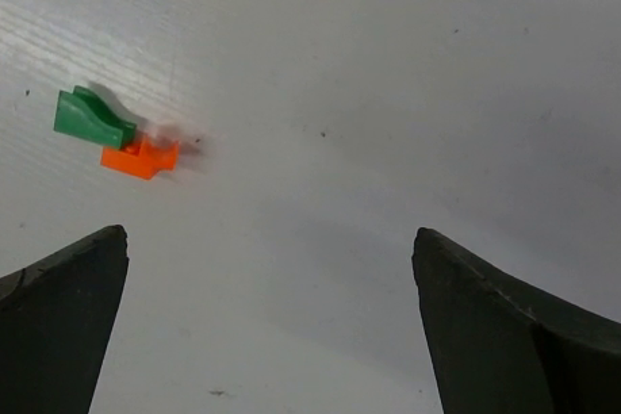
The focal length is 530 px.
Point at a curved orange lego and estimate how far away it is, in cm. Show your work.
Pixel: (138, 158)
Opposite edges: (104, 147), (174, 164)
Apparent size = √((174 − 104)² + (164 − 147)²) = 72 px
Physical size ≈ 3.3 cm
Depth = focal length × physical size / apparent size = 530 × 3.3 / 72 = 24.3 cm
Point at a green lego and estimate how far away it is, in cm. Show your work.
Pixel: (84, 118)
Opposite edges: (57, 105), (135, 130)
Apparent size = √((135 − 57)² + (130 − 105)²) = 82 px
Physical size ≈ 3.5 cm
Depth = focal length × physical size / apparent size = 530 × 3.5 / 82 = 22.6 cm
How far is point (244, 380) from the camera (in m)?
0.29
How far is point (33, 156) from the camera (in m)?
0.26
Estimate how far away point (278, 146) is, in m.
0.24
